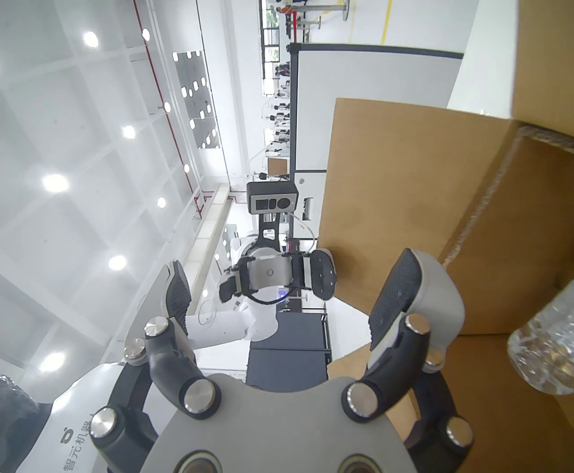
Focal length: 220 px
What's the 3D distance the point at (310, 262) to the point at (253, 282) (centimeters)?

7.6

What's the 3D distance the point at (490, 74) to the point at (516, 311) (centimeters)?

33.5

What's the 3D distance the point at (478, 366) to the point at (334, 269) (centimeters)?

18.8

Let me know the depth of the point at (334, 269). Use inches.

9.5

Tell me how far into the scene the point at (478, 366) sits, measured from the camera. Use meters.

0.231

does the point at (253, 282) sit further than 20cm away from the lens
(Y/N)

Y

